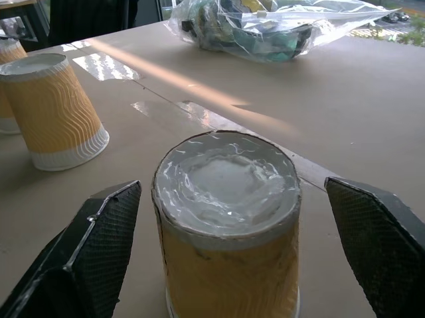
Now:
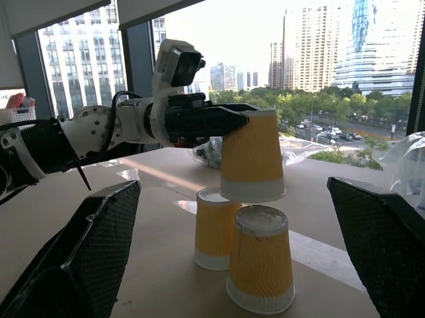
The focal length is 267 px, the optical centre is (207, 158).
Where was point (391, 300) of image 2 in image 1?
on the gripper
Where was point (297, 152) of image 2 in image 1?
[337, 20]
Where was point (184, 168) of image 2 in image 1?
[168, 52]
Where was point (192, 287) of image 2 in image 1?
hidden
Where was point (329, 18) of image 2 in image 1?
out of view
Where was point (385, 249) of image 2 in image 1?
on the gripper
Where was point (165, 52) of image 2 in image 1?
out of view
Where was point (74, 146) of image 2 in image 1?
out of view
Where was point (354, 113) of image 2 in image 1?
out of view
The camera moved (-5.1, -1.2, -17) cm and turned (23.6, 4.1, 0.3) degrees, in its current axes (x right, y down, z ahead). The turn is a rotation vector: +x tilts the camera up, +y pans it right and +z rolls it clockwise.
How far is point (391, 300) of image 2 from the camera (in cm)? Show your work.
Match in image 1: it moves with the camera, so can't triangulate
Depth ≈ 6.7 cm
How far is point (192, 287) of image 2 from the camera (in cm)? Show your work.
Match in image 1: hidden, so can't triangulate
Depth ≈ 27.9 cm
